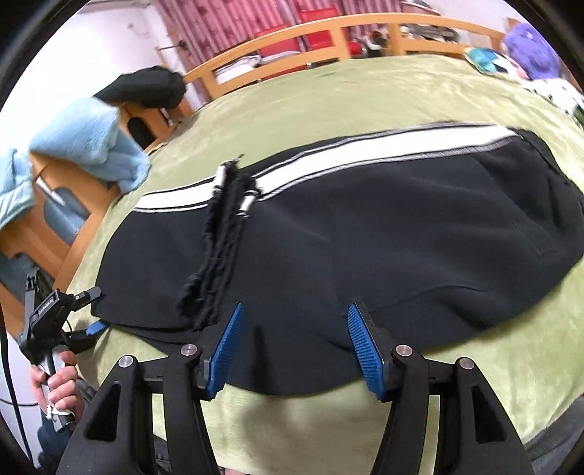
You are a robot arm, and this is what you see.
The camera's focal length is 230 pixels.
### Camera distance of the frayed black hem @ (219, 234) (cm)? Leave out the unit.
21.9

### Camera distance of point (403, 174) (cm)? Leave out the unit.
19.0

### Camera distance of the green blanket @ (329, 95) (cm)? Leave out the unit.
49.3

### Camera distance of the black garment @ (146, 87) (cm)? Leave out the unit.
54.4

### Camera distance of point (373, 255) (cm)? Leave out the unit.
16.0

